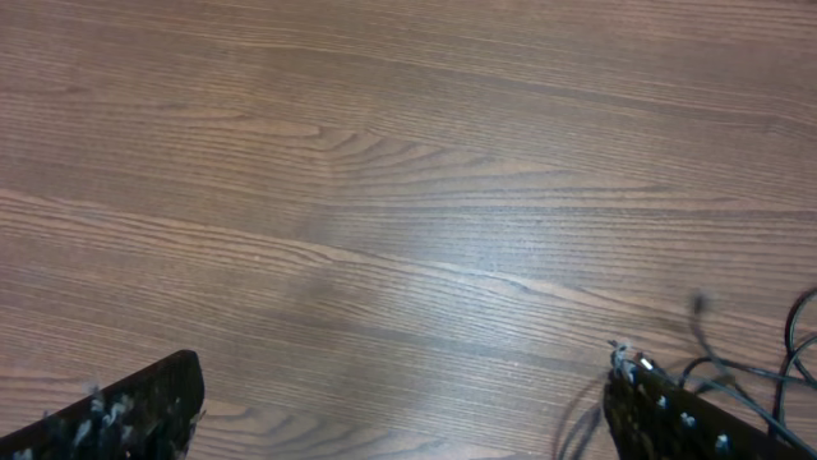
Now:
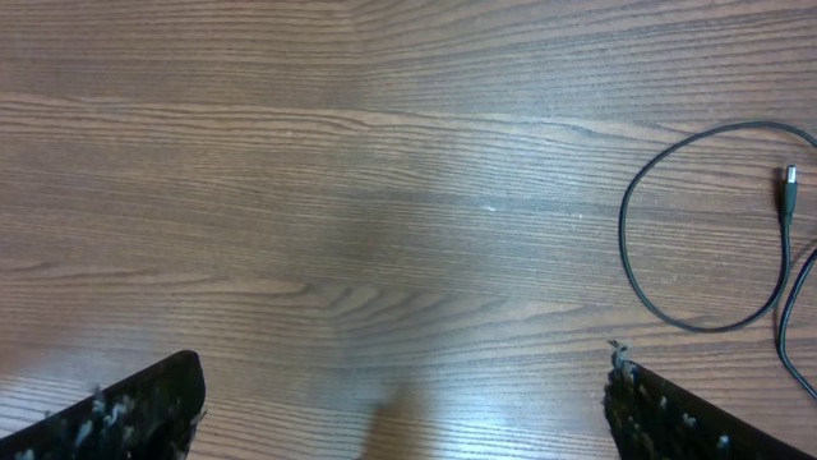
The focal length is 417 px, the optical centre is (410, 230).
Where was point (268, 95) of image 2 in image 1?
[243, 221]
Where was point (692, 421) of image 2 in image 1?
on the gripper
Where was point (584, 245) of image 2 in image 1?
[517, 392]
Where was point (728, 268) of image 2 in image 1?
hidden
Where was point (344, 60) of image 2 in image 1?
[318, 200]
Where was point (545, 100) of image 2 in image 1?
[490, 257]
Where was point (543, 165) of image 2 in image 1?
[484, 313]
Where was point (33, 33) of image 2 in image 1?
[31, 137]
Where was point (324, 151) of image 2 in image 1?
[287, 278]
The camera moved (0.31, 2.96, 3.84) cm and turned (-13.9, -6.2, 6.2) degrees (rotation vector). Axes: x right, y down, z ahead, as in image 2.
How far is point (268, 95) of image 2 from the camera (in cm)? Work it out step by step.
Same point in image 1: (243, 221)
Lens distortion: small
Corrected for the turn = (243, 221) rotated by (13.9, 6.2, -6.2) degrees = (284, 136)
Shift in y = 136 − 95 = 41 px
Pixels from centre = 136 − 230 = -94 px
Depth = (focal length × move down − pixels from centre × move ahead) ÷ shift = (417 × 2.96 − (-94) × 3.84) ÷ 41 = (1234.32 − (-360.96)) ÷ 41 = 1595.28 ÷ 41 = 38.9 cm
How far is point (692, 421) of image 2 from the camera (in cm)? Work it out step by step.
Same point in image 1: it moves with the camera, so can't triangulate
Depth by eye ≈ 6.9 cm
